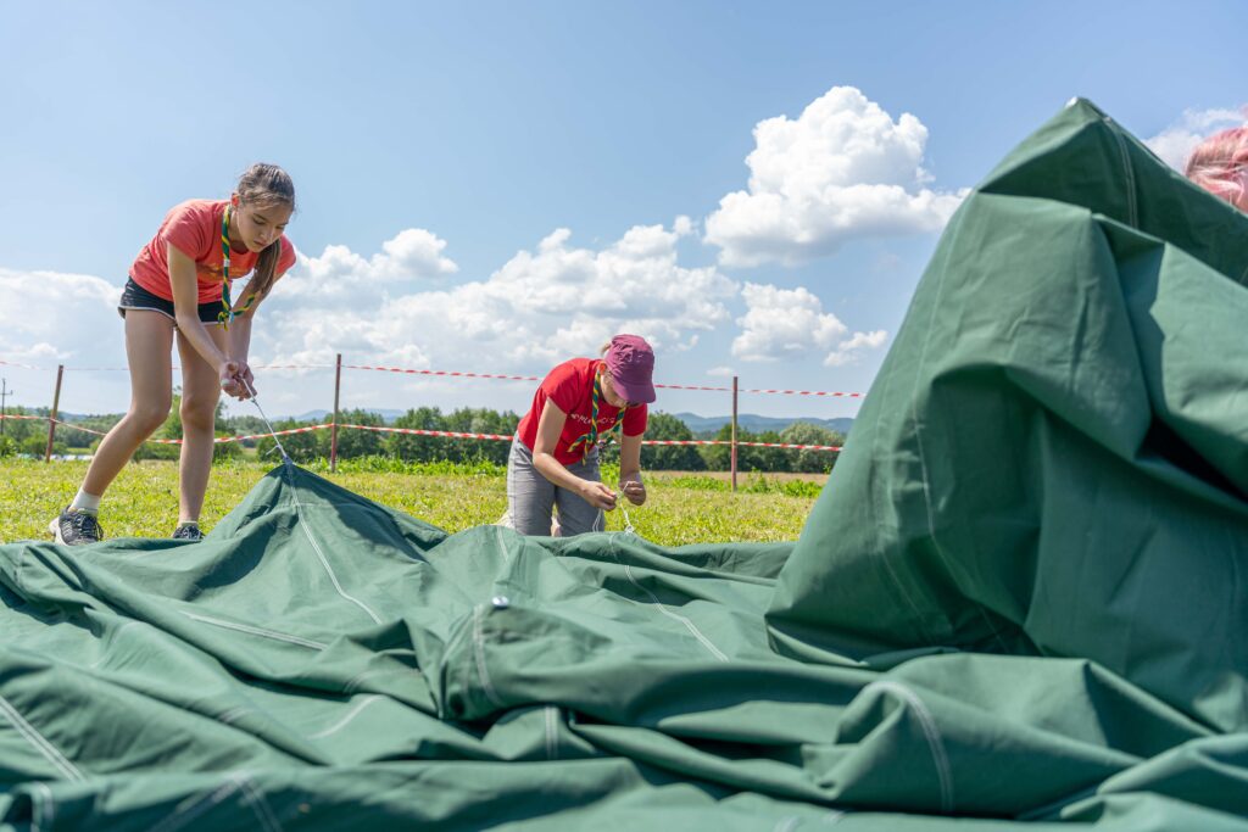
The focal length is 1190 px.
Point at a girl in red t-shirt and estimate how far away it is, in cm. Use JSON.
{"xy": [199, 329], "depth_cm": 425.7}
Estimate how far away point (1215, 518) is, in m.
2.36
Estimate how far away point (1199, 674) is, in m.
2.30
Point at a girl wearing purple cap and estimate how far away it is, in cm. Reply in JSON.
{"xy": [579, 437], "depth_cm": 463.9}
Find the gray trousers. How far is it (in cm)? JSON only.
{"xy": [549, 497], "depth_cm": 475.1}
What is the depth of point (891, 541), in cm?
239.7
